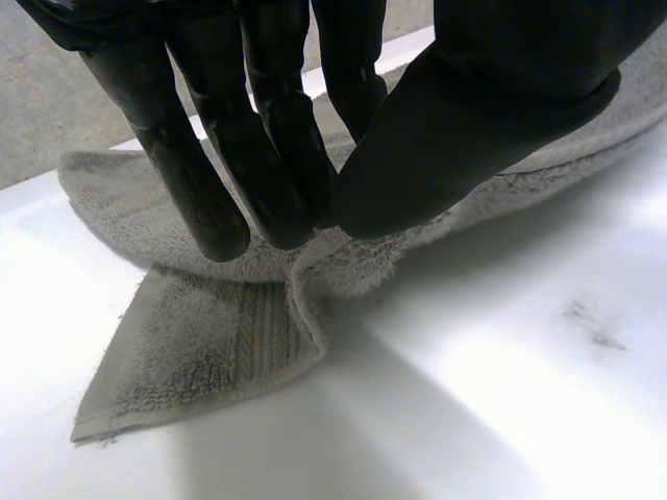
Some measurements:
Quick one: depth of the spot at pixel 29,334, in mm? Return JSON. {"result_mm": 285}
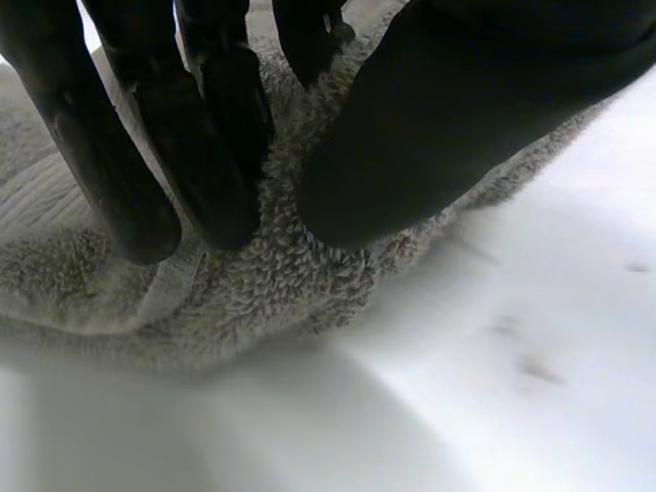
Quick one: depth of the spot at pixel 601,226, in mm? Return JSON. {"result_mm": 239}
